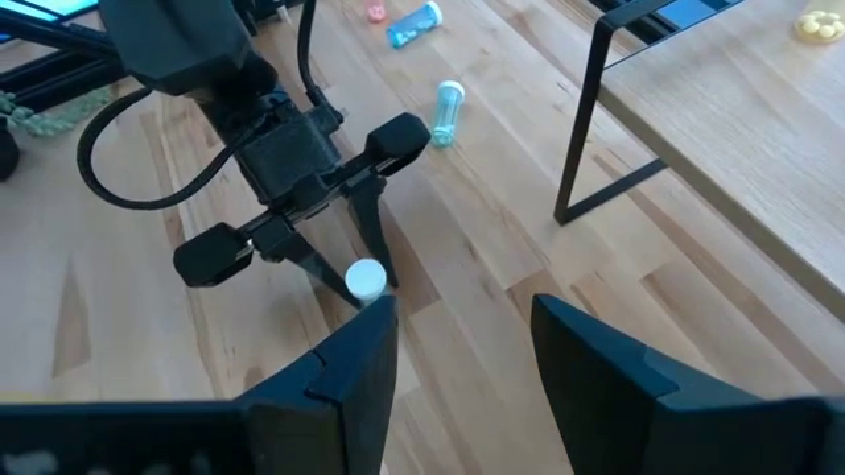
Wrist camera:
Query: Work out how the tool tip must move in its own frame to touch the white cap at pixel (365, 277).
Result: Left by 5.4 centimeters, down by 6.7 centimeters, forward by 15.7 centimeters.
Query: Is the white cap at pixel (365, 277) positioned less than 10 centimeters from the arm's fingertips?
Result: No.
